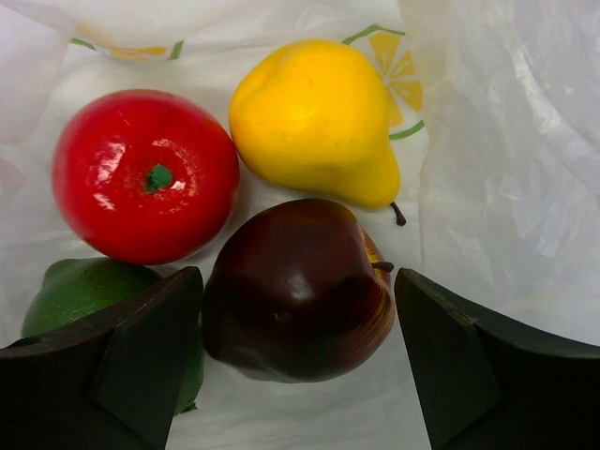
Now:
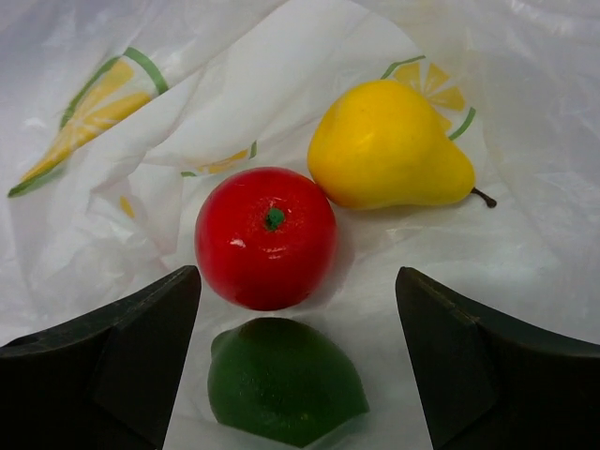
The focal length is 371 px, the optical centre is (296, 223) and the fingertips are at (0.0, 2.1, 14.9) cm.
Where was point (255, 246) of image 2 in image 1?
[124, 205]
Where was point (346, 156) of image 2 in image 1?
[270, 127]
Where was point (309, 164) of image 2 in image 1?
[231, 109]
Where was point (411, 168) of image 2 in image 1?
[336, 171]
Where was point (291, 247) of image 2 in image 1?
[170, 218]
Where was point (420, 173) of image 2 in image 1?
[344, 177]
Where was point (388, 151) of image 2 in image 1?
[320, 145]
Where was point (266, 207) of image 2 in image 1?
[151, 162]
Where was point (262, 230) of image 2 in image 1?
[138, 189]
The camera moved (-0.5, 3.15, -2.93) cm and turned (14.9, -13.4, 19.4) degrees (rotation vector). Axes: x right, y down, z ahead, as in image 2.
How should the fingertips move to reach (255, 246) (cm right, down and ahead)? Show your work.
Match in image 1: (124, 205)
Lens distortion: small
Corrected for the turn = (124, 205) rotated by (-14.9, 13.4, -19.4) degrees = (235, 341)
Shift in y = 341 − 246 = 95 px
Pixels from centre = 341 − 223 = 118 px
Depth = (focal length × move down − pixels from centre × move ahead) / shift = (371 × 3.15 − 118 × (-2.93)) / 95 = (1168.65 − (-345.74)) / 95 = 1514.39 / 95 = 15.9 cm
Right of the camera = (x − centre x) × depth / focal length = (255 − 296) × 15.9 / 371 = -1.8 cm
Down from the camera = (y − centre y) × depth / focal length = (246 − 223) × 15.9 / 371 = 1.0 cm
From the fingertips = (right, down, depth) − fingertips = (-1.8, 1.0, 15.9) − (0.0, 2.1, 14.9) = (-1.8, -1.1, 1.0) cm
Would closing now pinch that exact spot? no
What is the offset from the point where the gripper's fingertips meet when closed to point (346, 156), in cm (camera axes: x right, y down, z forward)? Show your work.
Match in image 1: (270, 127)
Lens distortion: small
Corrected for the turn = (270, 127) rotated by (-14.9, 13.4, -19.4) degrees = (342, 223)
Shift in y = 223 − 156 = 67 px
Pixels from centre = 223 − 223 = 0 px
Depth = (focal length × move down − pixels from centre × move ahead) / shift = (371 × 3.15 − 0 × (-2.93)) / 67 = (1168.65 − 0) / 67 = 1168.65 / 67 = 17.4 cm
Right of the camera = (x − centre x) × depth / focal length = (346 − 296) × 17.4 / 371 = 2.3 cm
Down from the camera = (y − centre y) × depth / focal length = (156 − 223) × 17.4 / 371 = -3.1 cm
From the fingertips = (right, down, depth) − fingertips = (2.3, -3.1, 17.4) − (0.0, 2.1, 14.9) = (2.3, -5.2, 2.5) cm
Would closing now pinch that exact spot? no
